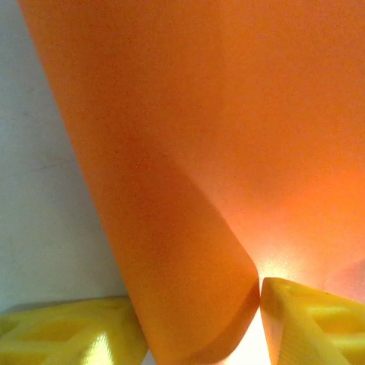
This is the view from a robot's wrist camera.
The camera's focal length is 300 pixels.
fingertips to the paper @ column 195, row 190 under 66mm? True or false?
true
